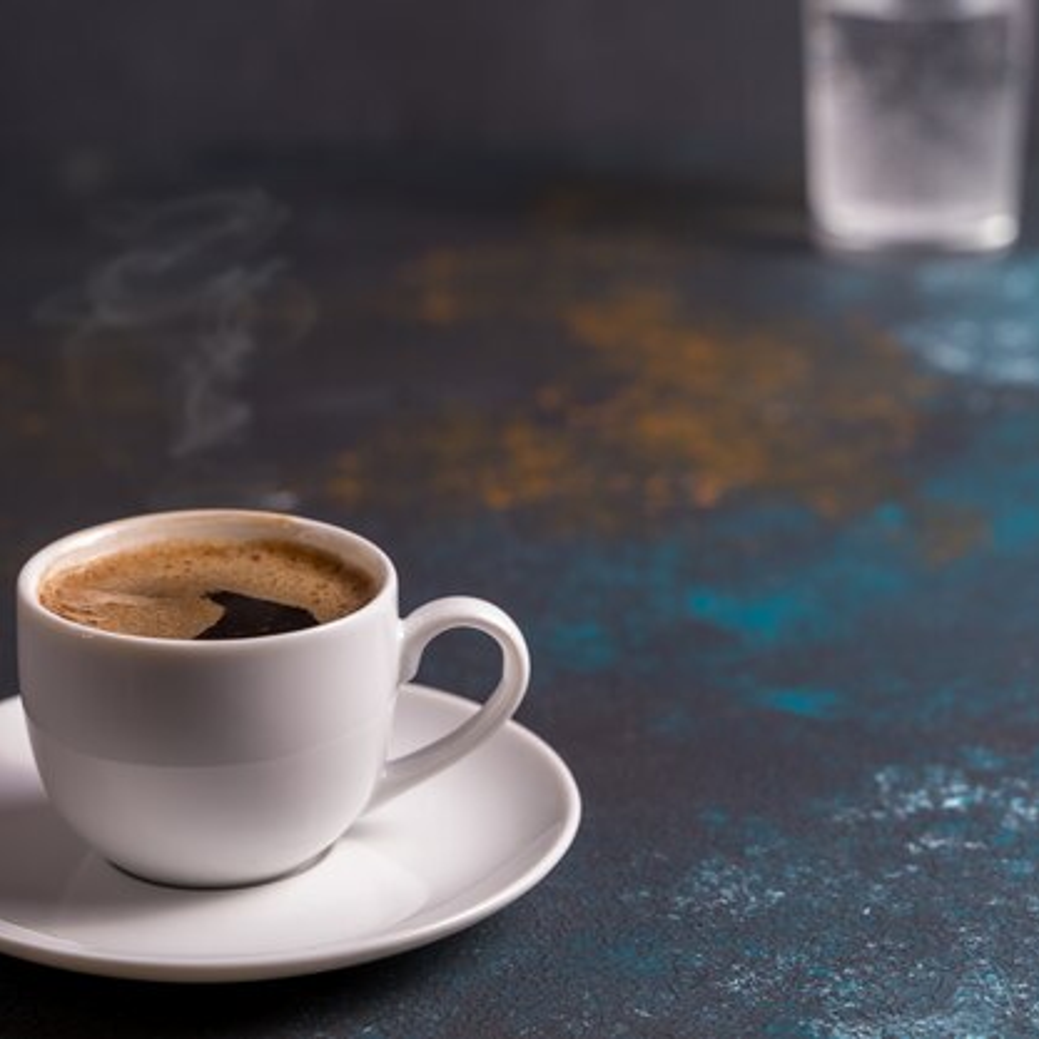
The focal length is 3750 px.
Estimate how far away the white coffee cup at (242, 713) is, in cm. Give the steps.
Endpoints: (19, 691), (526, 691)
True span ~ 8.9 cm
Span in the image = 526 - 19 = 507 px
Depth = focal length * true span / span in the image = 3750 * 8.9 / 507 = 65.8 cm
